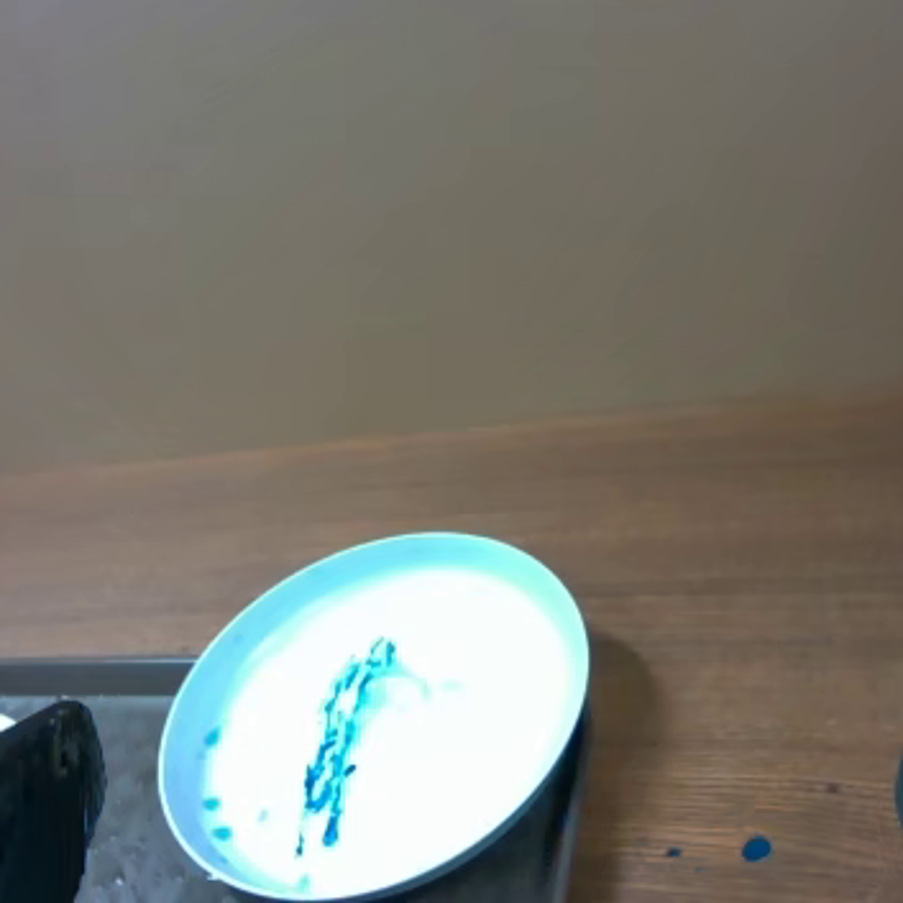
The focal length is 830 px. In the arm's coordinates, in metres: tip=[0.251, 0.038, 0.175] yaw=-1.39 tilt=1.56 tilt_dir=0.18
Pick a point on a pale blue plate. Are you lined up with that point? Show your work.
Pale blue plate: at (384, 699)
Where the gripper would land if lowered vertically: below the picture
Gap right in the picture ~ -0.087 m
Gap up in the picture ~ 0.211 m
Picture right, in the arm's axes = (cos(yaw), sin(yaw)) = (cos(-1.39), sin(-1.39)) = (0.180, -0.984)
Picture up, in the arm's axes = (-sin(yaw), cos(yaw)) = (0.984, 0.180)
Move = gap right * picture right + gap up * picture up = -0.087 * (0.180, -0.984) + 0.211 * (0.984, 0.180) = (0.192, 0.124) m
Goal = tip + move = (0.251, 0.038) + (0.192, 0.124) = (0.443, 0.162) m
Length of the move = sqrt(0.192**2 + 0.124**2) = 0.229 m
Lined up (within 0.02 m)? 0.229 >= 0.02, so no
